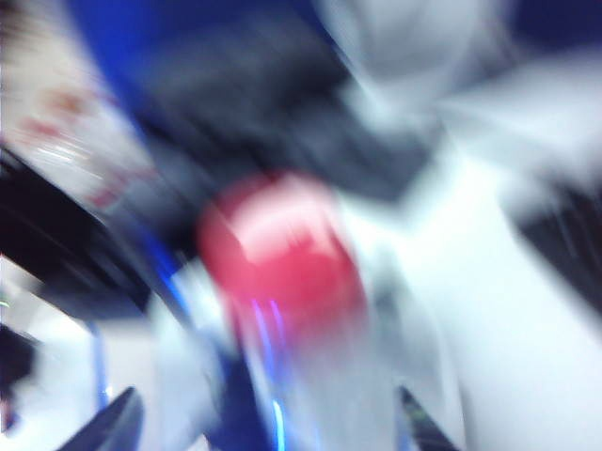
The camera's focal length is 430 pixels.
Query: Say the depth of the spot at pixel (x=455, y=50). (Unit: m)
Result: The camera is 0.505 m from the spot at pixel (x=455, y=50).
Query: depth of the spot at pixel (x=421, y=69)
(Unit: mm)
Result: It's about 527 mm away.
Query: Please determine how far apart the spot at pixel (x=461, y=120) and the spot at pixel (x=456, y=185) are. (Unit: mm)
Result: That's roughly 104 mm.
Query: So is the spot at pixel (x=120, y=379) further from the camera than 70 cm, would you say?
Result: No
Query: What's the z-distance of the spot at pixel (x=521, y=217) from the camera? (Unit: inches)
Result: 13.1 in.
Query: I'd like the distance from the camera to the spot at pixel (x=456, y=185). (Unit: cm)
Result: The spot at pixel (x=456, y=185) sits about 39.6 cm away.
